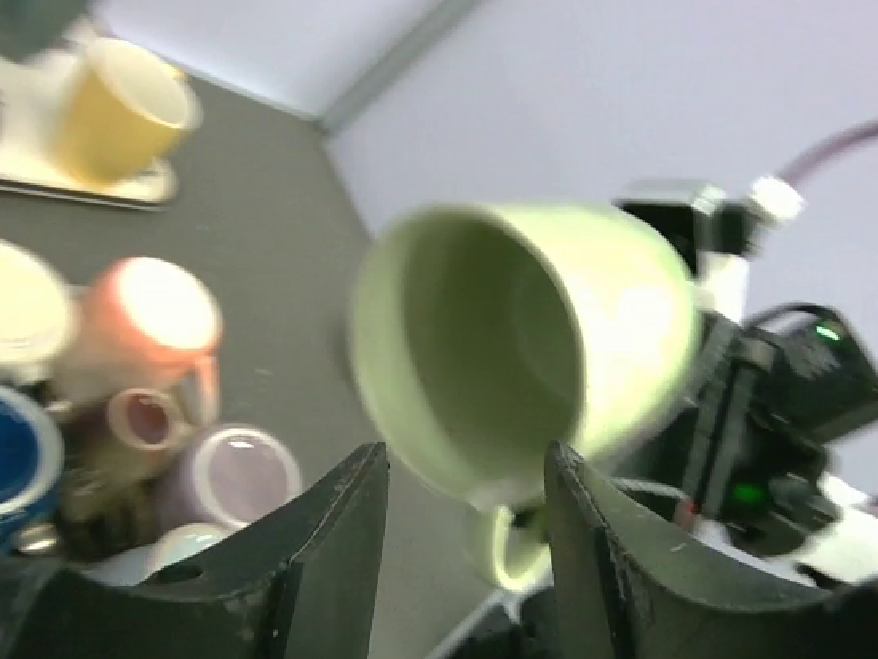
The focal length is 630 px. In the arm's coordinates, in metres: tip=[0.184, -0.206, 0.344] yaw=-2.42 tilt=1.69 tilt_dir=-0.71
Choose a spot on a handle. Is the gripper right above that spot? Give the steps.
Handle: at (503, 551)
Spot straight below the gripper: left of the picture
Error right in the picture ≈ 0.054 m
Error up in the picture ≈ 0.016 m
Picture right, in the arm's axes = (cos(yaw), sin(yaw)) = (cos(-2.42), sin(-2.42)) = (-0.751, -0.661)
Picture up, in the arm's axes = (-sin(yaw), cos(yaw)) = (0.661, -0.751)
Move = error right × picture right + error up × picture up = 0.054 × (-0.751, -0.661) + 0.016 × (0.661, -0.751) = (-0.030, -0.048) m
Goal = tip + move = (0.184, -0.206) + (-0.030, -0.048) = (0.154, -0.254) m
Length of the move = √((-0.030)² + (-0.048)²) = 0.057 m
Lined up (within 0.02 m)? 0.057 ≥ 0.02, so no
